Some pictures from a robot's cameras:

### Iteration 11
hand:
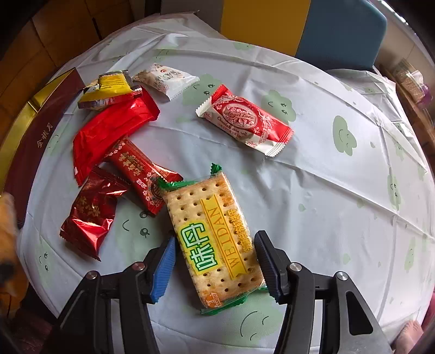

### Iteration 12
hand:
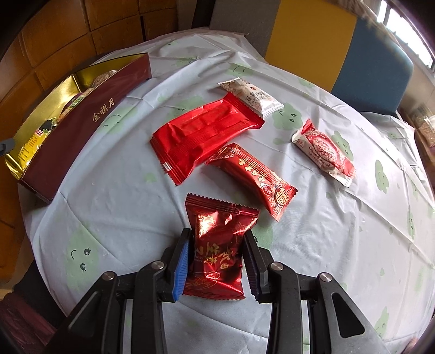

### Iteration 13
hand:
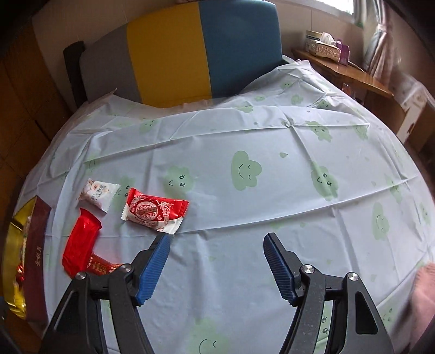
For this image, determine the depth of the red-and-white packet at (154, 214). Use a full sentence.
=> The distance between the camera and the red-and-white packet at (154, 214) comes out to 0.199 m.
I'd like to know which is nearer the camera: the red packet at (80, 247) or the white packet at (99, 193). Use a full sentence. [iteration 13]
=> Checking the red packet at (80, 247) against the white packet at (99, 193), the one with less depth is the red packet.
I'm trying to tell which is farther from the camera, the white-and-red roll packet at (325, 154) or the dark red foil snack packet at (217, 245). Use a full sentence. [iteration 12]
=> Of the white-and-red roll packet at (325, 154) and the dark red foil snack packet at (217, 245), the one farther from the camera is the white-and-red roll packet.
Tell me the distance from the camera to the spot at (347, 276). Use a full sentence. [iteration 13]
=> The estimated depth of the spot at (347, 276) from the camera is 0.060 m.
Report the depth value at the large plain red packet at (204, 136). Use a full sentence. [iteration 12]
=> From where the picture was taken, the large plain red packet at (204, 136) is about 0.149 m away.
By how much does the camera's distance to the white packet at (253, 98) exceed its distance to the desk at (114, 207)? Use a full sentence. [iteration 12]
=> Along the optical axis, the white packet at (253, 98) is offset behind the desk at (114, 207) by 0.058 m.
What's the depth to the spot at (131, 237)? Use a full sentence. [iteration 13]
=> Relative to the camera, the spot at (131, 237) sits at a depth of 0.197 m.
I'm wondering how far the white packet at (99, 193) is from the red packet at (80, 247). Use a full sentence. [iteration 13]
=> The actual distance between the red packet at (80, 247) and the white packet at (99, 193) is close to 0.095 m.
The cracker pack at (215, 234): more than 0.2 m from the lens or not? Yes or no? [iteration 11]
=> no
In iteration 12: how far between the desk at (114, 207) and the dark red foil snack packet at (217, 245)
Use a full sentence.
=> The Euclidean distance from the desk at (114, 207) to the dark red foil snack packet at (217, 245) measures 0.096 m.
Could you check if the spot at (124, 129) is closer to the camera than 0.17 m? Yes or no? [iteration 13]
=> no
